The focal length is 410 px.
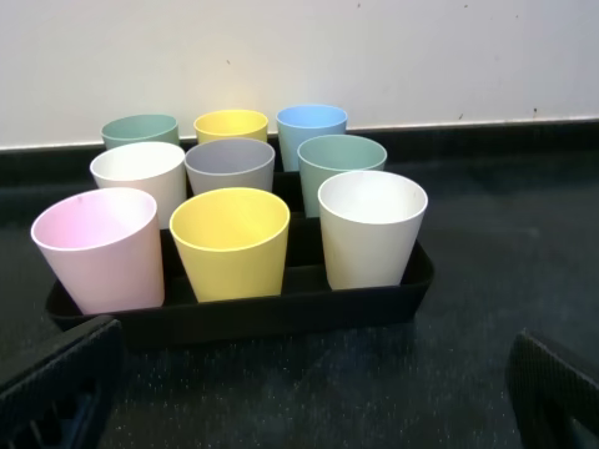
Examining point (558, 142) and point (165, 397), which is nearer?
point (165, 397)

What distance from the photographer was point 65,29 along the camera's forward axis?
398 mm

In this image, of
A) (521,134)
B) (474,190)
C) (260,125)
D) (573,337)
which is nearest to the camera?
(573,337)

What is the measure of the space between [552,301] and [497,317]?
5.2 centimetres

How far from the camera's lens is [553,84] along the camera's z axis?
0.498m

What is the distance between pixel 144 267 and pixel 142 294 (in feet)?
0.074

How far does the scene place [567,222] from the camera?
1.354 feet

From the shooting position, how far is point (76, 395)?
0.289ft

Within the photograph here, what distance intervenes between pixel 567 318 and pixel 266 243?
23.3 centimetres

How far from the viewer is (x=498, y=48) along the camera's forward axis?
46.5 cm

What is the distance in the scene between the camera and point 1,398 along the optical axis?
0.226ft

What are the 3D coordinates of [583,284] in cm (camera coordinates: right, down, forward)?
(23.3, 5.0, 33.2)

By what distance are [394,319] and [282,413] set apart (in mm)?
104

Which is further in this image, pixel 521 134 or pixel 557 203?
pixel 521 134

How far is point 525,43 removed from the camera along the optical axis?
46.7 cm

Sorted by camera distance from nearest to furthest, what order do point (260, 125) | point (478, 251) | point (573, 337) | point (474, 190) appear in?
1. point (573, 337)
2. point (478, 251)
3. point (260, 125)
4. point (474, 190)

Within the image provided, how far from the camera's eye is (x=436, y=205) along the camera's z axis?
17.24 inches

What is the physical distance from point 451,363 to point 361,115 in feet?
1.019

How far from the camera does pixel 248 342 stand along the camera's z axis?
0.928 ft

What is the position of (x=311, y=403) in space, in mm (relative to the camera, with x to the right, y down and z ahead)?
(7, 108, 243)

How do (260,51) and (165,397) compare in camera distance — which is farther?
(260,51)

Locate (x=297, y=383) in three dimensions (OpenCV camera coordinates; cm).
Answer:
(-0.1, 10.0, 25.4)

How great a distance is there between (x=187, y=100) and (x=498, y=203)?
0.360m
